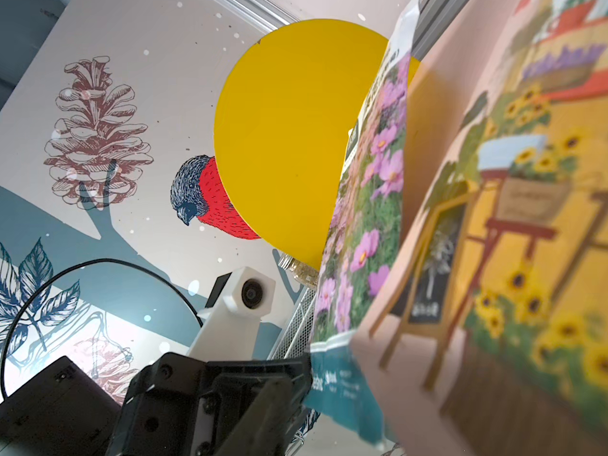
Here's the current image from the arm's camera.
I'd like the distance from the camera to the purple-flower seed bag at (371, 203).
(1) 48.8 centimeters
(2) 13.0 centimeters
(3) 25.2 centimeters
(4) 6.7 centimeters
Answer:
(2)
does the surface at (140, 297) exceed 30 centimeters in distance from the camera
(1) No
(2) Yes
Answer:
(2)
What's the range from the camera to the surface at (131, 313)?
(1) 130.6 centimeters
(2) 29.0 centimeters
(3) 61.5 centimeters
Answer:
(3)
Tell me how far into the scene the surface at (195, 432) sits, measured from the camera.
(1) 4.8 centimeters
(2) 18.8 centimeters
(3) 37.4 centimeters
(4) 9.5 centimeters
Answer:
(2)
